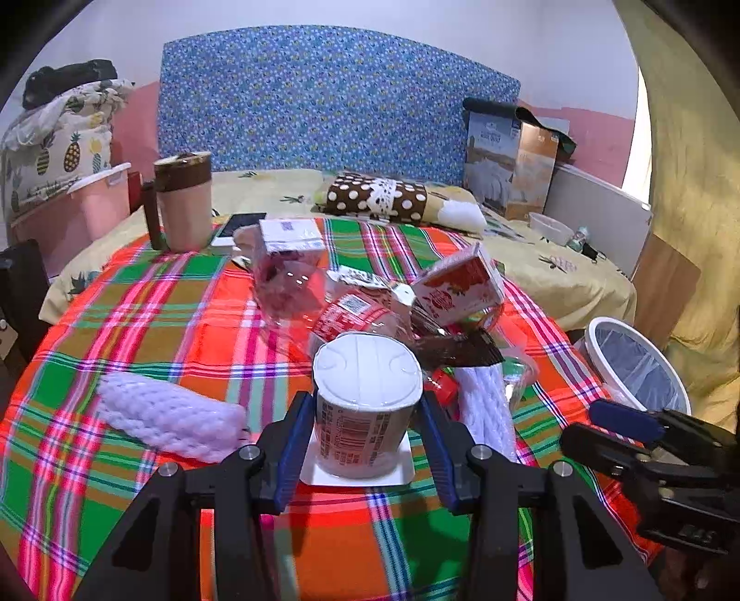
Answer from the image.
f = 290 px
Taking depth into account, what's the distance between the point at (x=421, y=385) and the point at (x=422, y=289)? 0.151 m.
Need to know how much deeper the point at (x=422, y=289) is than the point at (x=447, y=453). 0.172 m.
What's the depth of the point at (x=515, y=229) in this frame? 1.039 m.
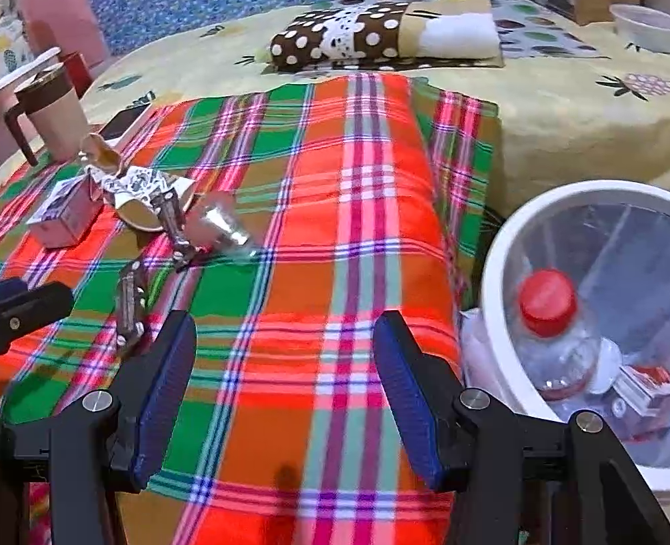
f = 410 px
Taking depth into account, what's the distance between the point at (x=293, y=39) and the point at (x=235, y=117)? 0.427 m.
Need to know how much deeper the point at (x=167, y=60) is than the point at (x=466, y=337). 0.841 m.
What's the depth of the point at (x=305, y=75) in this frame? 0.776 m.
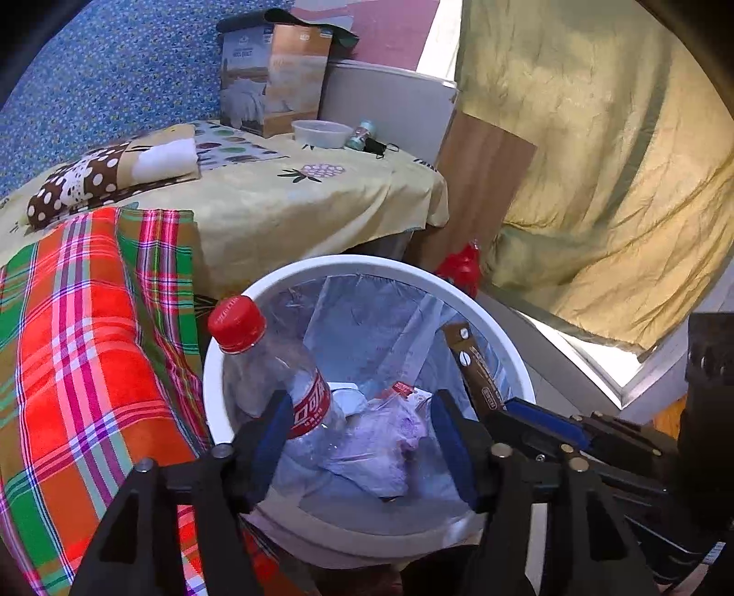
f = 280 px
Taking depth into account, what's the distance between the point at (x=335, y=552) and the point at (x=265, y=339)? 0.119 m.
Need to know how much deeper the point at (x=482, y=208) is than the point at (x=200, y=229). 0.426 m.
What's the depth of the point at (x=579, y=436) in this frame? 0.110 m.
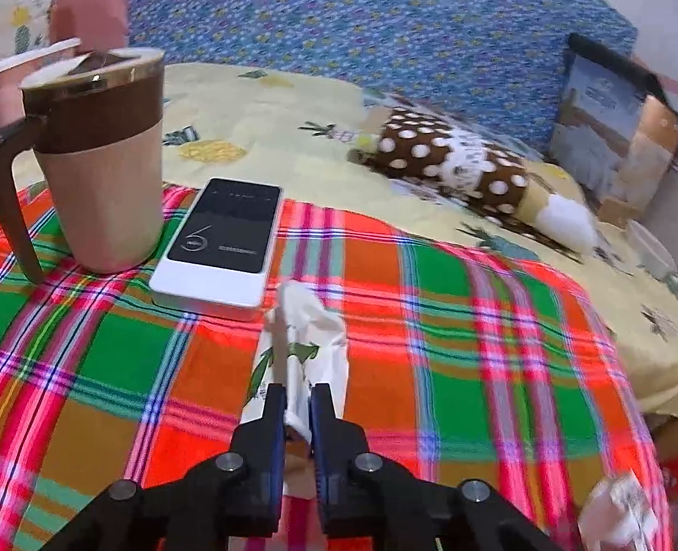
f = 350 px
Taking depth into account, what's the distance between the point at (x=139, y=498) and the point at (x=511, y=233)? 0.641 m.
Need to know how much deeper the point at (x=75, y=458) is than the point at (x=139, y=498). 0.048 m.
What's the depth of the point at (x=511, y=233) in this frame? 0.574 m.
